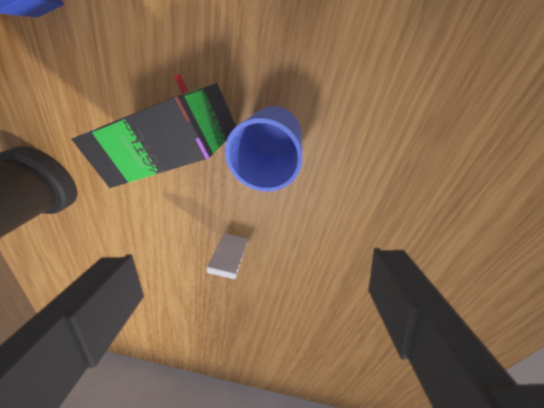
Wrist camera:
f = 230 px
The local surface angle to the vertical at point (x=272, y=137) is 90 degrees.
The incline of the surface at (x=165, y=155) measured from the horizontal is 0 degrees.
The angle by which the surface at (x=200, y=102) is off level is 90 degrees.
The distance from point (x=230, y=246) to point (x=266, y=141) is 144 millimeters.
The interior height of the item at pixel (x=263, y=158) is 60 millimeters.
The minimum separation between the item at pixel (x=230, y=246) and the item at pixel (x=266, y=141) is 120 millimeters.
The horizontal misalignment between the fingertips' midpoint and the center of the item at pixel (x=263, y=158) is 19 millimeters.
